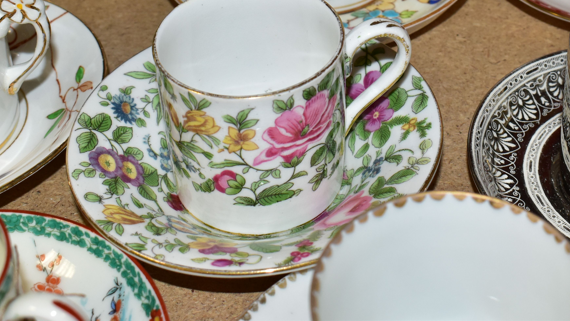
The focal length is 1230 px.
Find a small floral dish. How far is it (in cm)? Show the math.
Pixel: (155, 206)
Endpoints: (69, 182), (441, 150)
Span in pixels = sqrt((441 - 69)^2 + (182 - 150)^2) = 373 px
Actual span ≈ 11.7 cm
Depth = focal length * actual span / span in pixels = 1230 * 11.7 / 373 = 38.6 cm
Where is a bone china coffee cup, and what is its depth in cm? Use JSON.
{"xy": [262, 102], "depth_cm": 35.1}
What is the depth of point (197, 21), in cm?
39.1
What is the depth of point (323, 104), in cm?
36.5
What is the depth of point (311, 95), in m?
0.359
